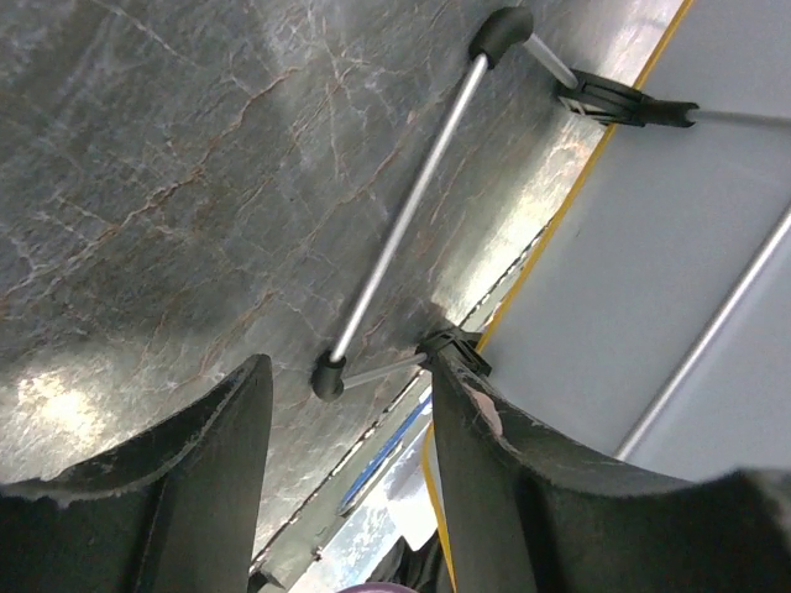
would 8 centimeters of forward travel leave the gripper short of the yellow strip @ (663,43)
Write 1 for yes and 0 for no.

1

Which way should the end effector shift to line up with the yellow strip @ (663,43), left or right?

Right

